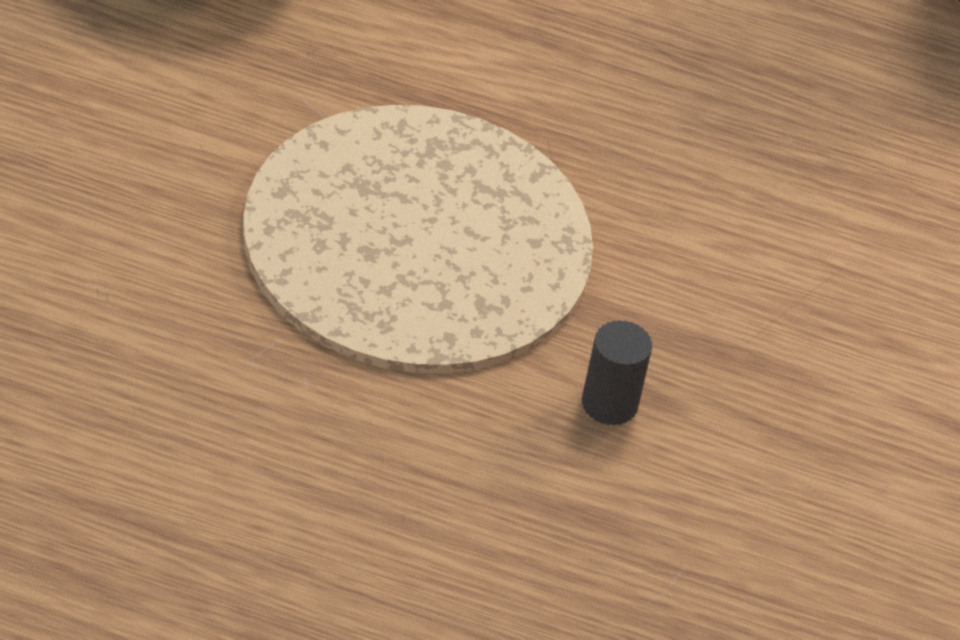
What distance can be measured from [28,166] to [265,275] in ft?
0.270

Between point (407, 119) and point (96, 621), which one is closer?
point (96, 621)

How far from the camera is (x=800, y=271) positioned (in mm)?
1281

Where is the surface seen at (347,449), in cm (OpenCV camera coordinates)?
(-3.8, 3.7, 121.3)

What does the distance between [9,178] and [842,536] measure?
0.886ft

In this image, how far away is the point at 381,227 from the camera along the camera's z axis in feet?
4.154

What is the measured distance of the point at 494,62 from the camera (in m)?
1.324

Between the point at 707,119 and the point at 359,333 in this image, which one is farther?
the point at 707,119

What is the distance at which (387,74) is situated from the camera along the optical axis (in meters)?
1.315

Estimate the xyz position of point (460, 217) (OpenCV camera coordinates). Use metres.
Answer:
(-0.006, -0.031, 1.273)

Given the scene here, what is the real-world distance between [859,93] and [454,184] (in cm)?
14.1

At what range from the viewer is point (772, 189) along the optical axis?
4.272ft

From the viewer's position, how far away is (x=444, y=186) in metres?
1.281

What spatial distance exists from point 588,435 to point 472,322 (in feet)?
0.164

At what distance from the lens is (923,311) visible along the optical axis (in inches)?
50.24

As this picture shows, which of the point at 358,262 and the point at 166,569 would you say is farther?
the point at 358,262

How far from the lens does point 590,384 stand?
4.020ft
